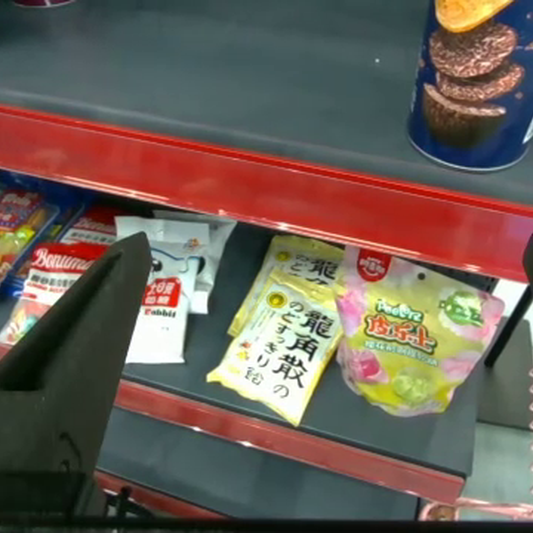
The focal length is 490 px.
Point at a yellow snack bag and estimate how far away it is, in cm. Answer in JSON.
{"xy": [271, 369], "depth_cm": 64.8}
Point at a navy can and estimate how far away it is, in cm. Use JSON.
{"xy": [498, 42], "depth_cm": 20.7}
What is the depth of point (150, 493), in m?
0.950
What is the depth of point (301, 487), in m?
0.921
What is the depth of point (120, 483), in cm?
95.2
